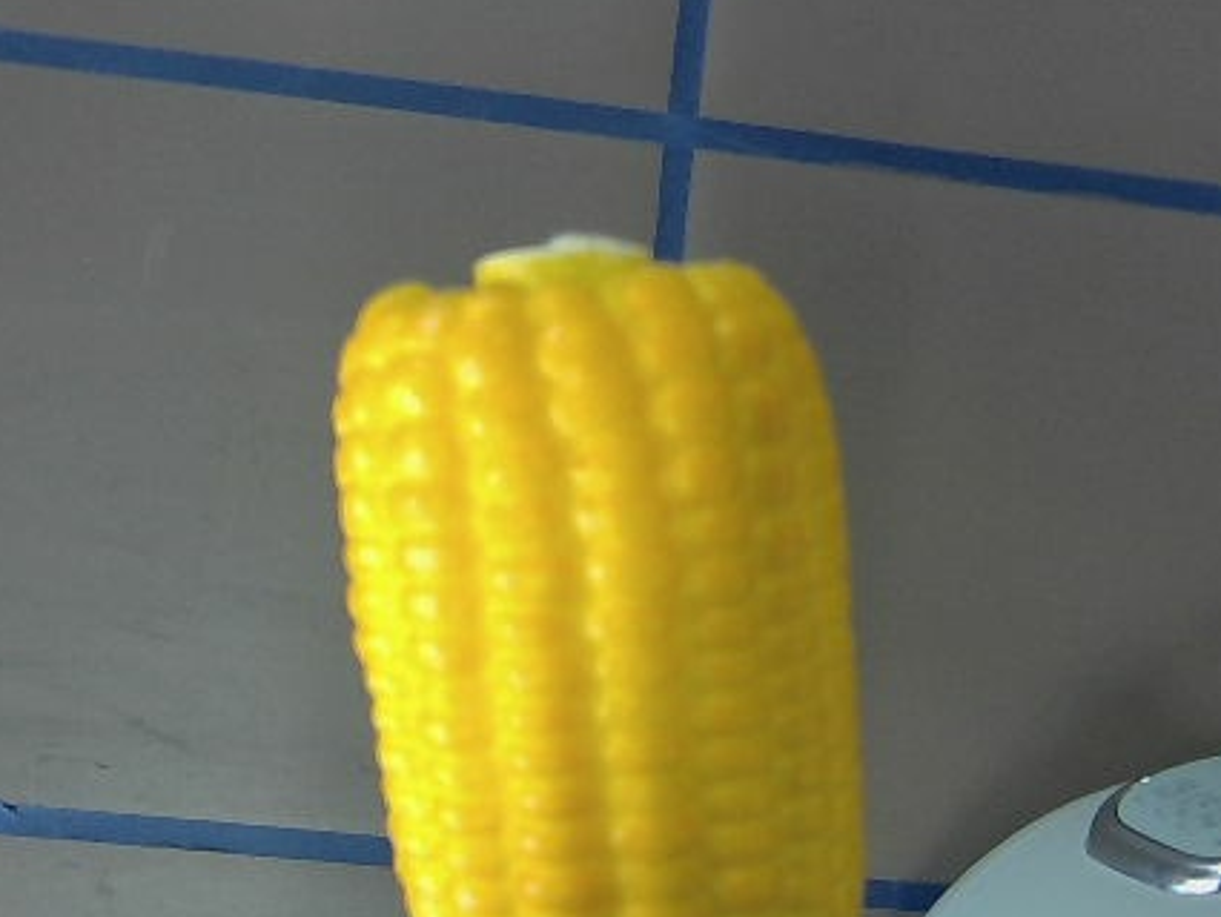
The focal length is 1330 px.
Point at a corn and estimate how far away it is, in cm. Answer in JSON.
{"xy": [591, 474], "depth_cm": 11.3}
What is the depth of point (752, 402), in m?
0.116
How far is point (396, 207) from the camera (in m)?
0.414
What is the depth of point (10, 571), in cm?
41.4
